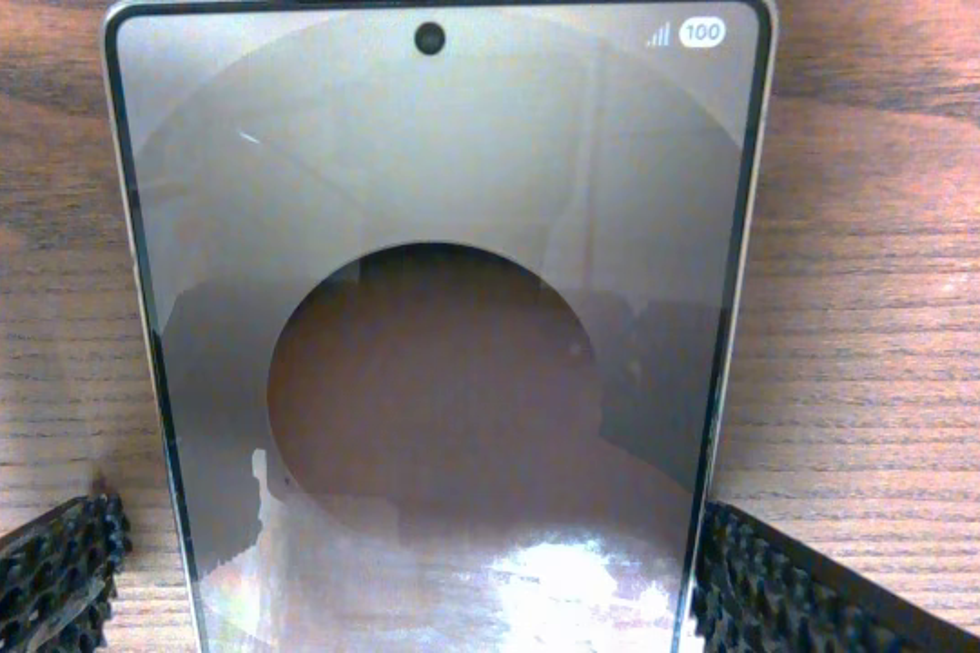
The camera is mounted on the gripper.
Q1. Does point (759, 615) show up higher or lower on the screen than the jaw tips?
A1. Point (759, 615) is lower in the image.

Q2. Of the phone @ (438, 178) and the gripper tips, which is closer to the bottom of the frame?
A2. The gripper tips are closer to the bottom edge than the phone @ (438, 178).

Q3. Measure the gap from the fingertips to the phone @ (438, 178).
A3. Something like 5.7 cm.

